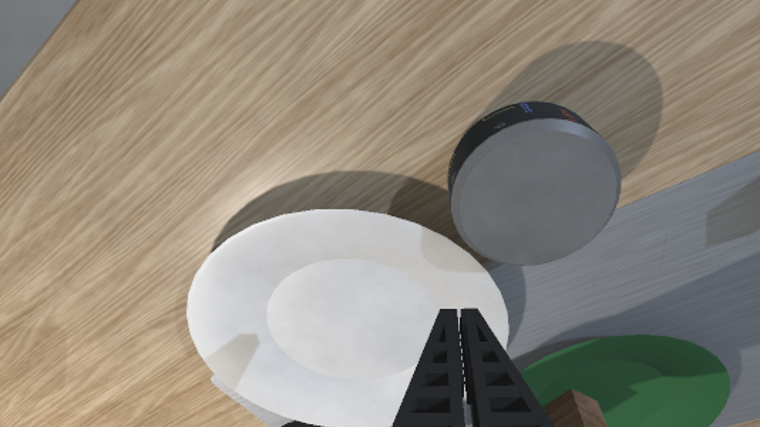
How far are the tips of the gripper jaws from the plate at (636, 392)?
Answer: 0.288 meters
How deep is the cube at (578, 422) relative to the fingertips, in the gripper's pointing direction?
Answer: 0.083 meters
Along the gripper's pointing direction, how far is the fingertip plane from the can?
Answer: 0.079 meters
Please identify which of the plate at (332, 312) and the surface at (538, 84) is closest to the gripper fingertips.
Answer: The surface at (538, 84)
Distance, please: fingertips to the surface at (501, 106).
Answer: 0.122 meters
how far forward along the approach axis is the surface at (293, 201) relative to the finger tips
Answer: 0.112 meters
